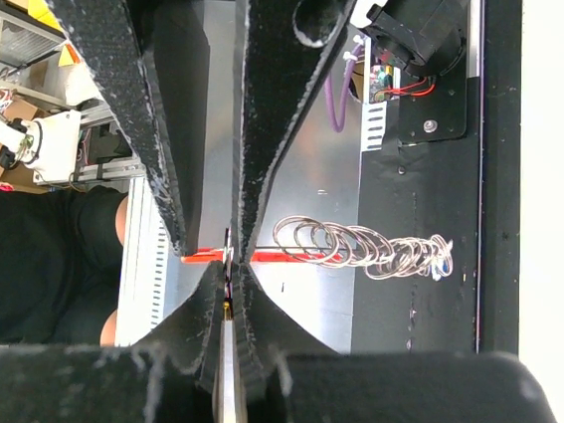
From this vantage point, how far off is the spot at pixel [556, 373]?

15.9 inches

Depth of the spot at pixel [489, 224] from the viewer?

17.7 inches

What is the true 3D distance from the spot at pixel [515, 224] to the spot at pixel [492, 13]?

8.7 inches

